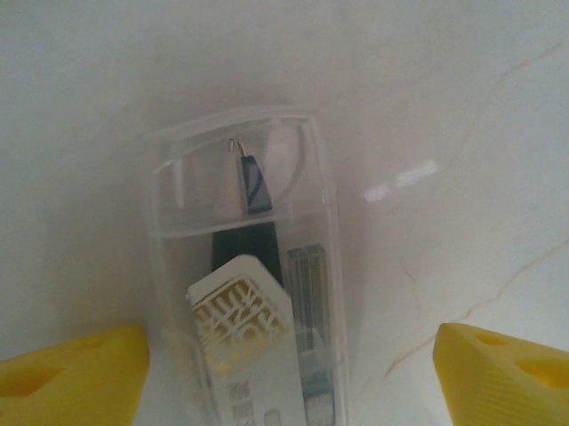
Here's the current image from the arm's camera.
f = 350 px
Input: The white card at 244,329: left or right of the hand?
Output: left
